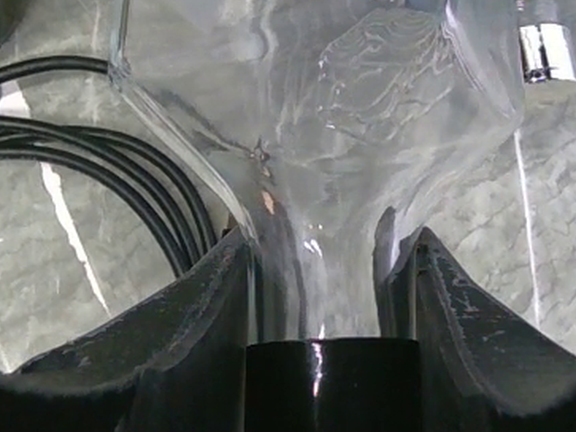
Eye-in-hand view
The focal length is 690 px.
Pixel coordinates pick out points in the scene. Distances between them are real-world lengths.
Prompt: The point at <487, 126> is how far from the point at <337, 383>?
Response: Around 50 millimeters

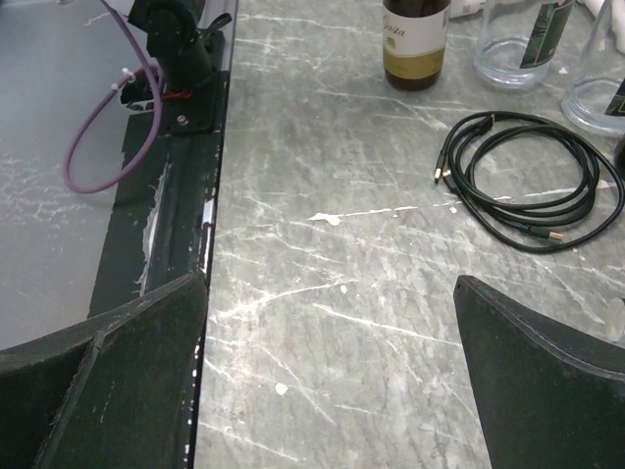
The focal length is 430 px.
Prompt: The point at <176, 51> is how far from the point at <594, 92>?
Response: Around 496 millimeters

